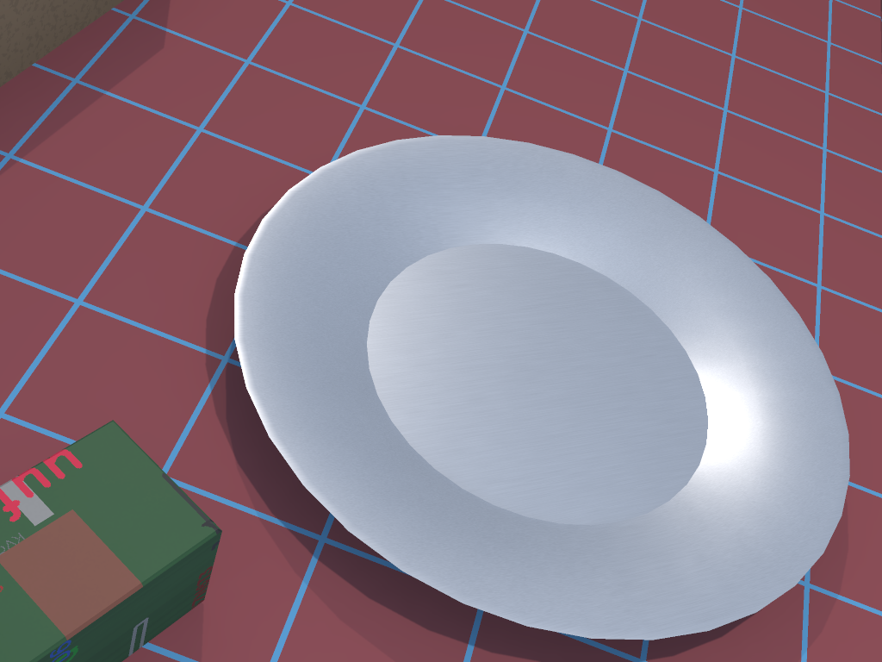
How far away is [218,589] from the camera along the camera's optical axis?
34.3cm

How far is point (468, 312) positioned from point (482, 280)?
0.062ft

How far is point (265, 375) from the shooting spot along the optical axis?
377mm

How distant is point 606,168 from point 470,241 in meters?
0.07

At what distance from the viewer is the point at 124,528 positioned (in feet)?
1.00

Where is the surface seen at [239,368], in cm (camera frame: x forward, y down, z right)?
(39.7, 1.2, -6.6)

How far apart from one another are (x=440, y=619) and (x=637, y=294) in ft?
0.55

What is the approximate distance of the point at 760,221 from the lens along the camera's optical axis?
1.739 feet

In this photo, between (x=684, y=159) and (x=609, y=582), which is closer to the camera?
(x=609, y=582)

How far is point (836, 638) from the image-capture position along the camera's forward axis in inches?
15.38

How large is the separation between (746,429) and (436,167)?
15.3 centimetres

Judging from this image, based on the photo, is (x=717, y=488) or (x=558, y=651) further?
(x=717, y=488)

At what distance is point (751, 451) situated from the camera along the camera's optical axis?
42.3cm

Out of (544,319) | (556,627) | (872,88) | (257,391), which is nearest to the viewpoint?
(556,627)

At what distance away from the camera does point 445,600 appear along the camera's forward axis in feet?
1.18

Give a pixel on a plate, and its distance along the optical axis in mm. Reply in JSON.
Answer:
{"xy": [542, 387], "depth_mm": 423}

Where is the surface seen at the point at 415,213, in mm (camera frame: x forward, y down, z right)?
(457, -44, -10)

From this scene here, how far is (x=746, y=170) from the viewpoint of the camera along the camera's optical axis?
55.4 centimetres
